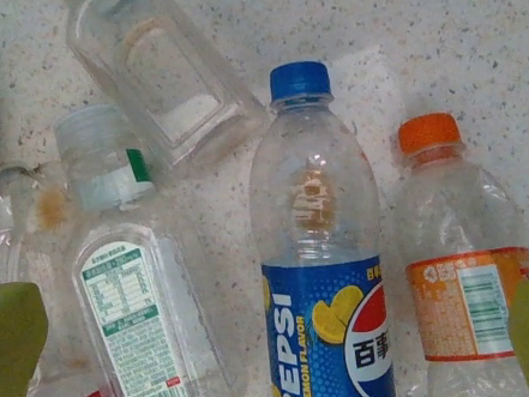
How far off is the cola bottle from the hand's fingertips (cm)? Format: JSON
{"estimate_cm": 11.4}

